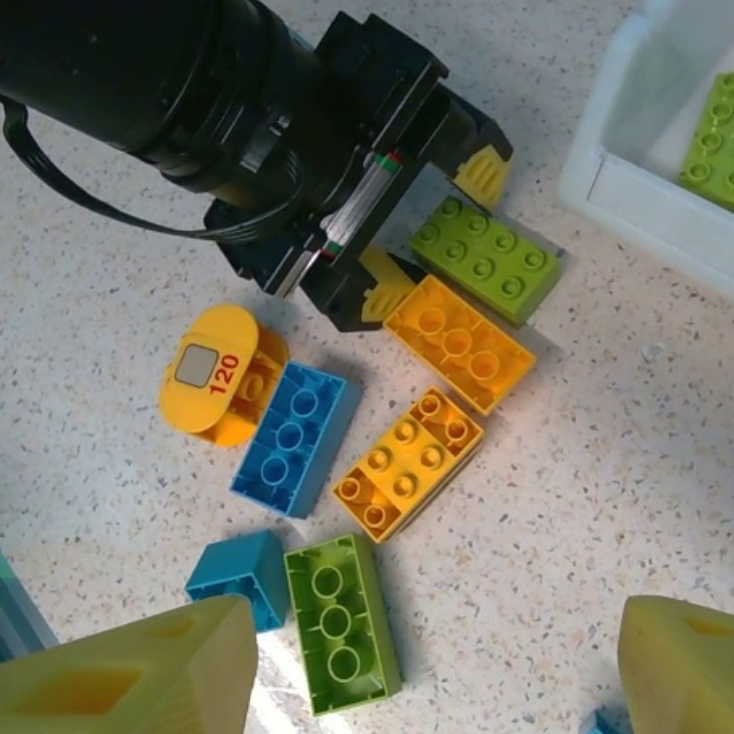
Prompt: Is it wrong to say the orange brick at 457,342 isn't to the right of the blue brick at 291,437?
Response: Yes

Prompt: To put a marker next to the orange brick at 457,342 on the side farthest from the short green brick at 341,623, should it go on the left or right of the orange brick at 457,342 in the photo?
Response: Right

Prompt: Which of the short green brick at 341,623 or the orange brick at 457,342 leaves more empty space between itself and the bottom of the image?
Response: The orange brick

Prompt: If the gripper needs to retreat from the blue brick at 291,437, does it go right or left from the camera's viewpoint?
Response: Right

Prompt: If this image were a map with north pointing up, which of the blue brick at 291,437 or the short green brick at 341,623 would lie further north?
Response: The blue brick

